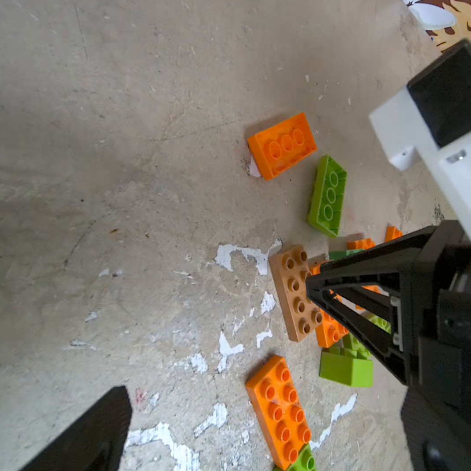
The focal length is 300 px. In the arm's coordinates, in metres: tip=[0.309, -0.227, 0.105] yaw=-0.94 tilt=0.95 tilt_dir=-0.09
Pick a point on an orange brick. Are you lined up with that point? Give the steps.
Orange brick: pixel (270, 388)
Spot straight below the gripper: (154, 359)
Error right in the picture ~ 0.076 m
Error up in the picture ~ -0.026 m
Picture right, in the arm's axes = (cos(yaw), sin(yaw)) = (cos(-0.94), sin(-0.94)) = (0.590, -0.808)
Picture up, in the arm's axes = (-sin(yaw), cos(yaw)) = (0.808, 0.590)
Move = error right * picture right + error up * picture up = 0.076 * (0.590, -0.808) + (-0.026) * (0.808, 0.590) = (0.024, -0.077) m
Goal = tip + move = (0.309, -0.227) + (0.024, -0.077) = (0.333, -0.304) m
Distance to move = sqrt(0.024**2 + (-0.077)**2) = 0.081 m
Lined up (within 0.02 m)? 0.081 >= 0.02, so no
